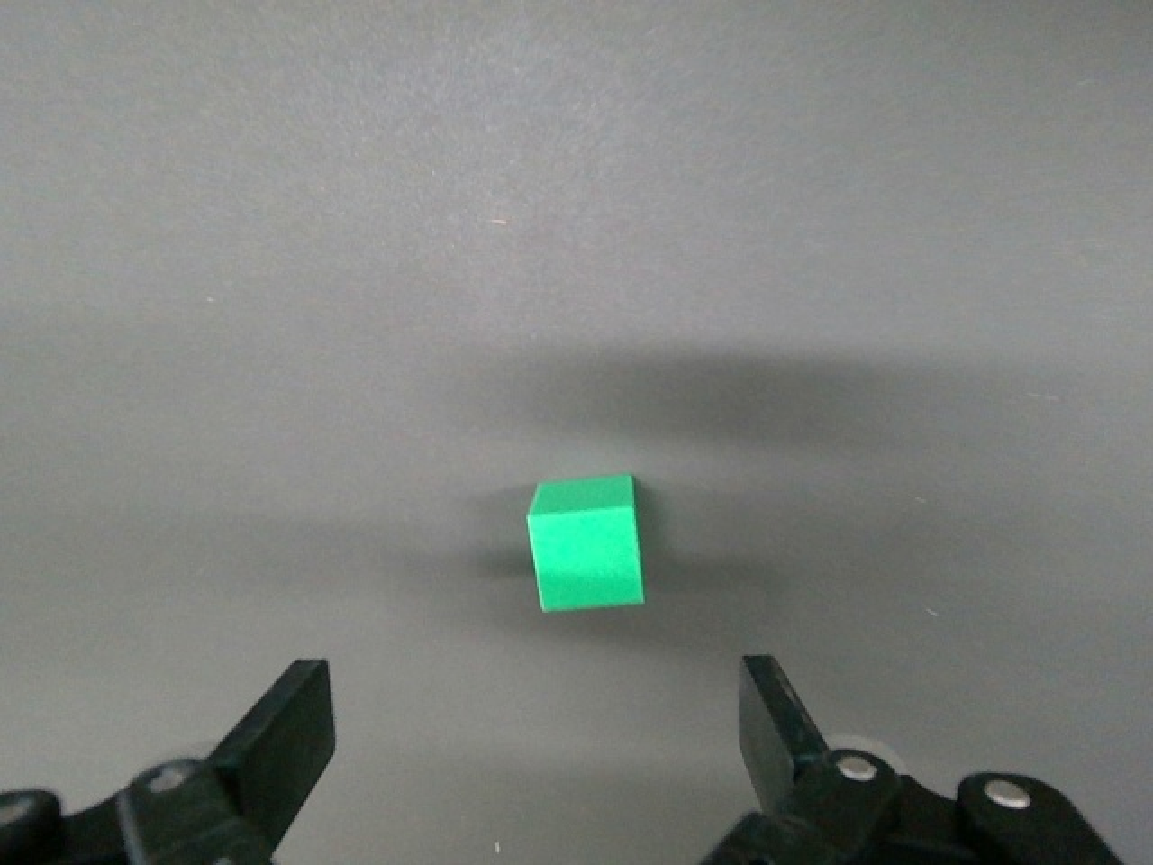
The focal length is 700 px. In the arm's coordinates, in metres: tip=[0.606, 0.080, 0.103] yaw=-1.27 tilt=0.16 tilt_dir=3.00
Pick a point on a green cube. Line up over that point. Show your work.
Green cube: at (582, 521)
Spot straight below the gripper: (564, 580)
Error right in the image ≈ 0.006 m
Error up in the image ≈ 0.020 m
Image right, in the arm's axes = (cos(yaw), sin(yaw)) = (cos(-1.27), sin(-1.27)) = (0.296, -0.955)
Image up, in the arm's axes = (-sin(yaw), cos(yaw)) = (0.955, 0.296)
Move = error right · image right + error up · image up = 0.006 · (0.296, -0.955) + 0.020 · (0.955, 0.296) = (0.021, 0.000) m
Goal = tip + move = (0.606, 0.080) + (0.021, 0.000) = (0.627, 0.080) m
Length of the move = √(0.021² + 0.000²) = 0.021 m
Already lined up (within 0.02 m)? 0.021 ≥ 0.02, so no
